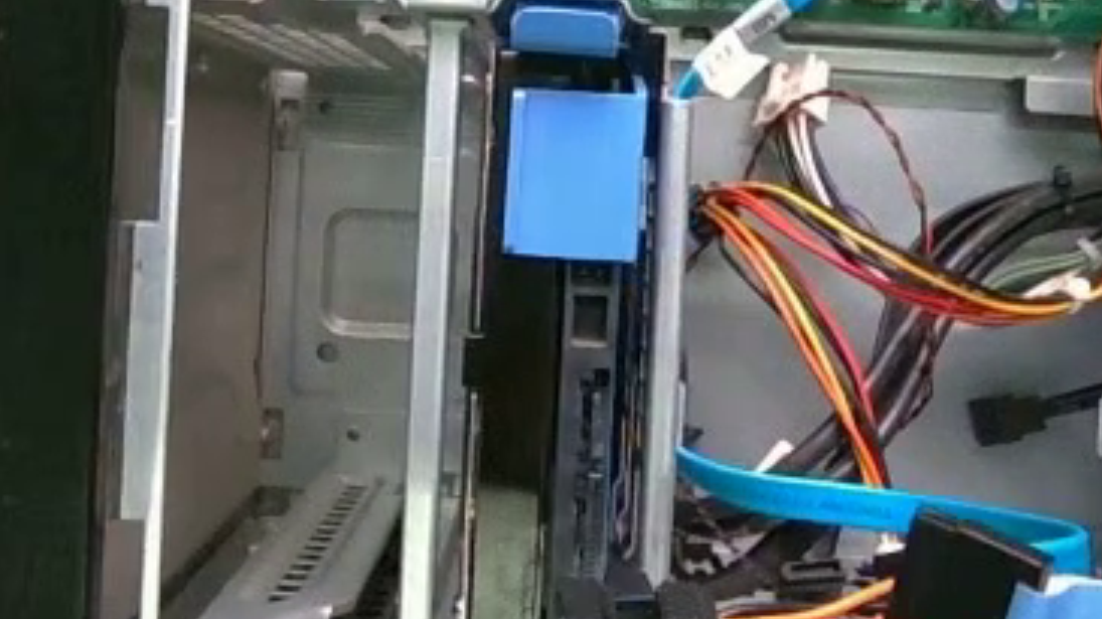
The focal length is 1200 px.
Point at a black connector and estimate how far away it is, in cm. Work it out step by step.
Location: (964, 572)
Endpoints: (905, 566), (1014, 602)
Span in pixels = sqrt((1014 - 905)**2 + (602 - 566)**2) = 115 px
True span ~ 1.3 cm
Depth = focal length * true span / span in pixels = 1200 * 1.3 / 115 = 13.6 cm
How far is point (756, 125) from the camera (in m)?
0.333
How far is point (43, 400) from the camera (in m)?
0.171
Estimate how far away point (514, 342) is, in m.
0.191
